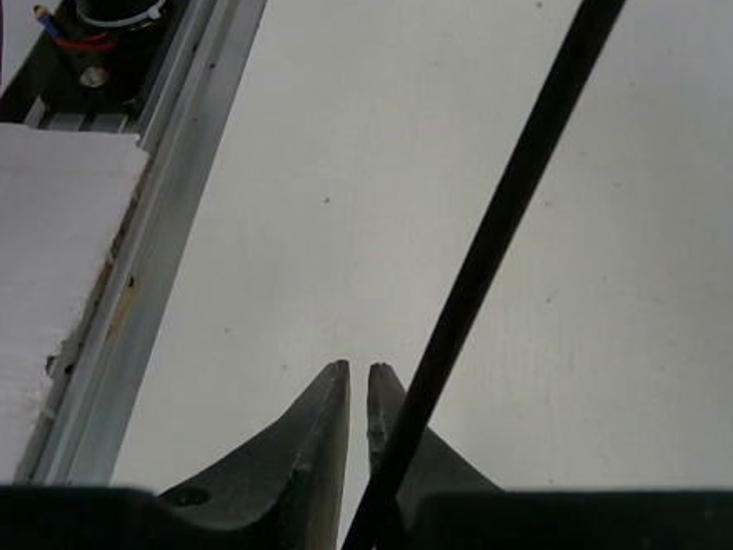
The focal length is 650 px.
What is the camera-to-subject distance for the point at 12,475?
11.60 inches

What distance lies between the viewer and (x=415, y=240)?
365 millimetres

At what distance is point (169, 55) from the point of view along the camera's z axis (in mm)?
479

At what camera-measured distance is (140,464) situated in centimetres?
29.6

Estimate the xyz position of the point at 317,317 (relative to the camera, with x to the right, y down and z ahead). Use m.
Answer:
(-0.025, 0.022, 0.339)

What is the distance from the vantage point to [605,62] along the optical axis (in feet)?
1.476

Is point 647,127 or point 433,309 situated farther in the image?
point 647,127

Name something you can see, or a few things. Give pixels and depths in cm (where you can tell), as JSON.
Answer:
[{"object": "aluminium rail", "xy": [169, 215], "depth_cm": 39.2}, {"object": "thin dark cord", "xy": [518, 215]}]

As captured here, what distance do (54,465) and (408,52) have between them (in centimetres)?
34.4

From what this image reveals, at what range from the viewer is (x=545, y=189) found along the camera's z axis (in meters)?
0.383

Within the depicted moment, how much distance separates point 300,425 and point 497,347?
22.3 centimetres

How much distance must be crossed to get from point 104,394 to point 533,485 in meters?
0.210

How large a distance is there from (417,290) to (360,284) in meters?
0.030

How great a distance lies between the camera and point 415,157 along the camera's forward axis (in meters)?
0.405

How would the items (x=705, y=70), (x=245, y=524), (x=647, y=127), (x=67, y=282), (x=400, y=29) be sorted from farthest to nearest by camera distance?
1. (x=400, y=29)
2. (x=705, y=70)
3. (x=647, y=127)
4. (x=67, y=282)
5. (x=245, y=524)

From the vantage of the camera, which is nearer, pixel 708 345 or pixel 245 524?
pixel 245 524

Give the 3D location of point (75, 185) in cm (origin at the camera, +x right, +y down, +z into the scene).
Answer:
(-17.7, -5.4, 40.5)

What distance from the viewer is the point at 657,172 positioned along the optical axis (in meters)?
0.385
